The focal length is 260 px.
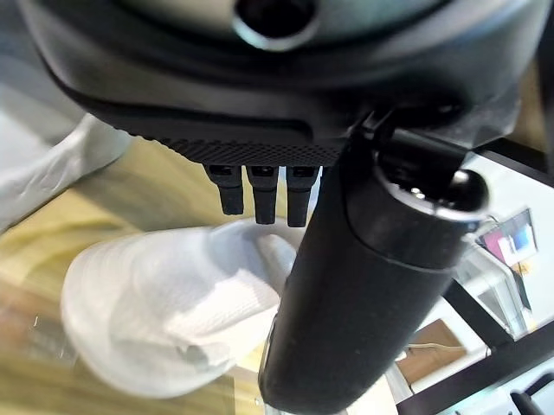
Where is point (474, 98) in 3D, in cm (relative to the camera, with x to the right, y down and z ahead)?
(3.4, -2.2, 4.8)

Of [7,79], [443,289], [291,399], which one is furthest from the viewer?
[7,79]

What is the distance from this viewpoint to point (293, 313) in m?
0.072

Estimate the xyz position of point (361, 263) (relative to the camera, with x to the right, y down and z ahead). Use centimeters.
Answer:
(1.5, 1.0, 5.6)

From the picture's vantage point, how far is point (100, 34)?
4.0 centimetres

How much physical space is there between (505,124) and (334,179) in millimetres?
38

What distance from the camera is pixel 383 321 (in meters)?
0.062

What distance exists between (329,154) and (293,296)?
39mm

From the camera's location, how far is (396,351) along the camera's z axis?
0.069m

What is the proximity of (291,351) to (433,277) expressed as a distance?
44 millimetres

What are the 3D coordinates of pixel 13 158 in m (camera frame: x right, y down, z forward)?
(-0.149, -0.031, 0.140)

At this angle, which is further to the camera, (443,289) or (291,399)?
(291,399)

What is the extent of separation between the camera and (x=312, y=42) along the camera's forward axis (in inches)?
1.56

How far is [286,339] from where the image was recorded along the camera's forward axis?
0.249ft

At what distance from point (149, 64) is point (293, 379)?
8.7 cm

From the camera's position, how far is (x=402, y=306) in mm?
60

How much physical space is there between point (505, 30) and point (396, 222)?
0.033 metres

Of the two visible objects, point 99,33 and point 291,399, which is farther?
point 291,399

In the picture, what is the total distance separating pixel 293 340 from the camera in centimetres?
7.4

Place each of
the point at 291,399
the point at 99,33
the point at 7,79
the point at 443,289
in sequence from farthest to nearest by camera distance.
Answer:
1. the point at 7,79
2. the point at 291,399
3. the point at 443,289
4. the point at 99,33

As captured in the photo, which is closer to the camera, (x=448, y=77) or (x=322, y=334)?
(x=448, y=77)

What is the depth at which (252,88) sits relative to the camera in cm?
4.6

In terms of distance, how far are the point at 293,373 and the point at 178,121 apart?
7.5 cm
